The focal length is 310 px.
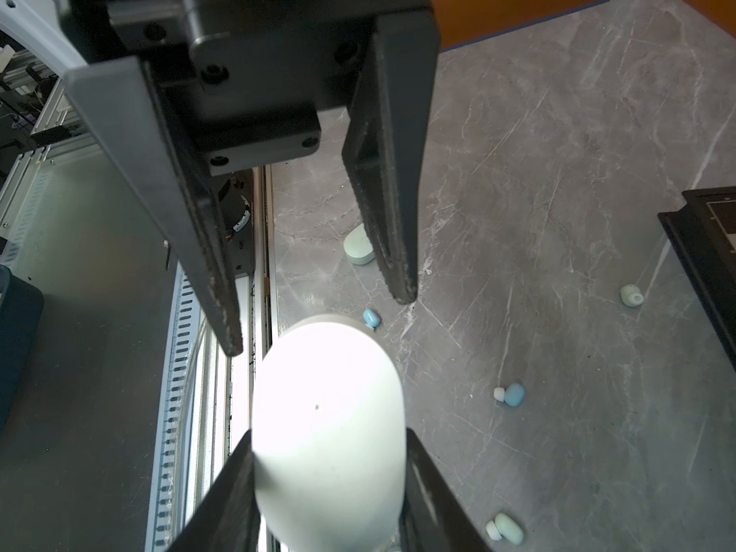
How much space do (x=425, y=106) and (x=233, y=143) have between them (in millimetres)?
71

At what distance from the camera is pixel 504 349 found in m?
0.348

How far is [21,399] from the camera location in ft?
1.206

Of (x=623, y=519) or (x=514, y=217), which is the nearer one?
(x=623, y=519)

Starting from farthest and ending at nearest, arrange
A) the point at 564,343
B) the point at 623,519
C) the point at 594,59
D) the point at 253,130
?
the point at 594,59, the point at 564,343, the point at 623,519, the point at 253,130

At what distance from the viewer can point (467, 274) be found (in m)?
0.388

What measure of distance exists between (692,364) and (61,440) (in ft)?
2.253

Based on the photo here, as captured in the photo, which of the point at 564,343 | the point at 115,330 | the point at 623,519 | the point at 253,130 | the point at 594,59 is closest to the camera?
the point at 253,130

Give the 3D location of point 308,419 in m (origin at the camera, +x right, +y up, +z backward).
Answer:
(-0.015, -0.032, -0.074)

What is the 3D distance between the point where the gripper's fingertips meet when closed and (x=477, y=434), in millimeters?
268

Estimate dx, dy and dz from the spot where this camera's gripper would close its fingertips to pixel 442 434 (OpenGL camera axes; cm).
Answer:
(8.3, -9.7, -22.5)

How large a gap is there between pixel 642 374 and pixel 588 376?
0.046 metres

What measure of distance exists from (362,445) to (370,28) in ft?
0.341

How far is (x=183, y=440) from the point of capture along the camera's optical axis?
1.090 feet

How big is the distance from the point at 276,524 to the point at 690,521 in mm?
366

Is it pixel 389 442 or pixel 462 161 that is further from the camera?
pixel 462 161

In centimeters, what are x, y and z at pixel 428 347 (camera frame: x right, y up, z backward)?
(6.4, -7.4, -35.5)

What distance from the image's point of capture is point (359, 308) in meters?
0.382

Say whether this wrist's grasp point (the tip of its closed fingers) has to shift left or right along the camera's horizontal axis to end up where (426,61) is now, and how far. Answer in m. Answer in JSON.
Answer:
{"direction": "right", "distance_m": 0.029}

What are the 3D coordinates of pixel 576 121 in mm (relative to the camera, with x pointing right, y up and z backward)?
(288, 205, -470)

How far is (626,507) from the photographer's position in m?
0.289

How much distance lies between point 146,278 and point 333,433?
0.484 metres

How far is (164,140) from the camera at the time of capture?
0.240ft

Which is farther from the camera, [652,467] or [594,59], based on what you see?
[594,59]

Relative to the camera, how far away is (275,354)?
0.077 metres

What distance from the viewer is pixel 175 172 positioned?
7.6 cm

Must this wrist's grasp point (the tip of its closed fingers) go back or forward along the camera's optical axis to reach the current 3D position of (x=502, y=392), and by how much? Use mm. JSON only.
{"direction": "forward", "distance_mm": 229}
